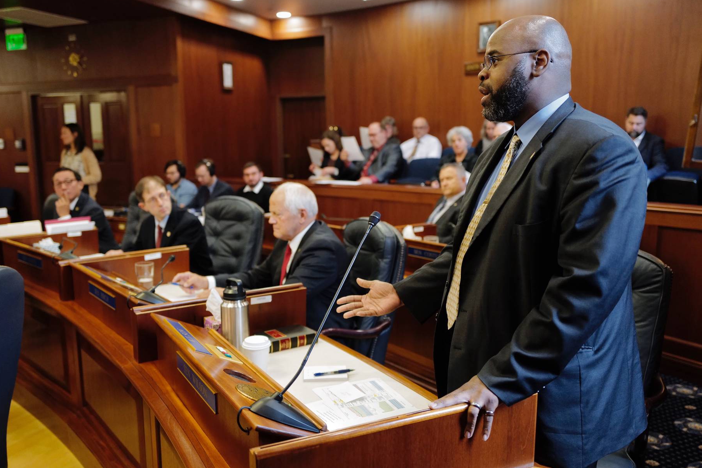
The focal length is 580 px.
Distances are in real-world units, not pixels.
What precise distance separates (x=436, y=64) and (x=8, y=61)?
6.22m

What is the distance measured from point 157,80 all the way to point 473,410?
7.36 m

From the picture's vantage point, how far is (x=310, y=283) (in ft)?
8.30

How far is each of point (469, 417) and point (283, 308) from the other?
3.62ft

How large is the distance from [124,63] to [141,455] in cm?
691

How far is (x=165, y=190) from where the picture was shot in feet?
11.9

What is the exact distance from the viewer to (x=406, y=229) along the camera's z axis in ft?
12.4

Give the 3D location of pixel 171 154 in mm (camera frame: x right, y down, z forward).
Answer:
(-2376, -1056, 7632)

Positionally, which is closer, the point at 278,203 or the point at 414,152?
the point at 278,203

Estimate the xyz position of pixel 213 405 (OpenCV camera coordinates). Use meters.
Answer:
(-0.32, 0.39, 1.32)

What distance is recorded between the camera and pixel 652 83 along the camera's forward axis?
5.97m

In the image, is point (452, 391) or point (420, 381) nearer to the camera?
point (452, 391)

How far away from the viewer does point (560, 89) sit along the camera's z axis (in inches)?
50.6

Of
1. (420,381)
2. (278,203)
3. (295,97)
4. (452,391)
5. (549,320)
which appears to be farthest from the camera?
(295,97)

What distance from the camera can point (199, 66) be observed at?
25.2ft

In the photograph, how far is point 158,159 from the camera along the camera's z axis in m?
7.73

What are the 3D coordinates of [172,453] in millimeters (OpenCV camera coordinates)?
(-473, 582, 1516)

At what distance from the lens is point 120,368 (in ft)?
6.11

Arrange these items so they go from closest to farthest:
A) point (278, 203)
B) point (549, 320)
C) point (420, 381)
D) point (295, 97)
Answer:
point (549, 320)
point (278, 203)
point (420, 381)
point (295, 97)

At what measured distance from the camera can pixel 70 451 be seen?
8.37ft

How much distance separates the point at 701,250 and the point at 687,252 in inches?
3.0

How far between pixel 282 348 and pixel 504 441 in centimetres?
91

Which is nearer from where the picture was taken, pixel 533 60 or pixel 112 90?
pixel 533 60
